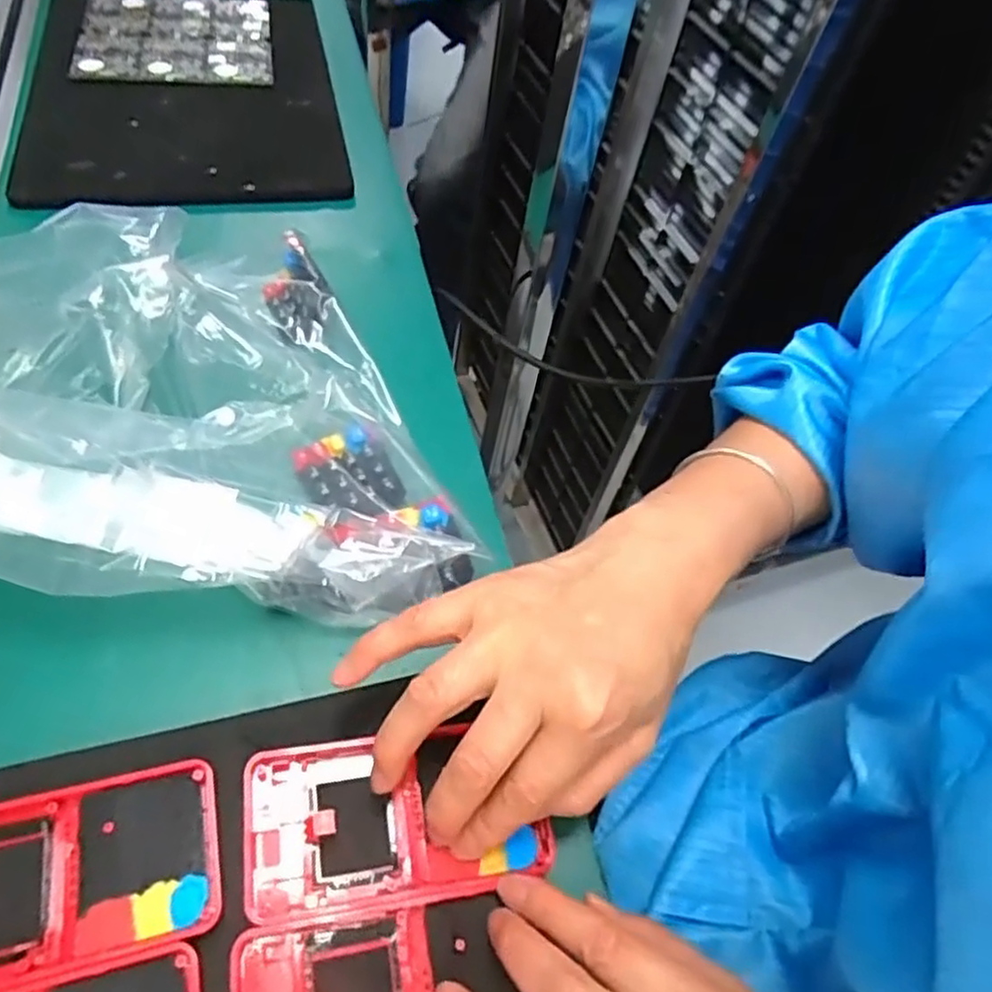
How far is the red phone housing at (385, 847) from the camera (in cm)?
29.0
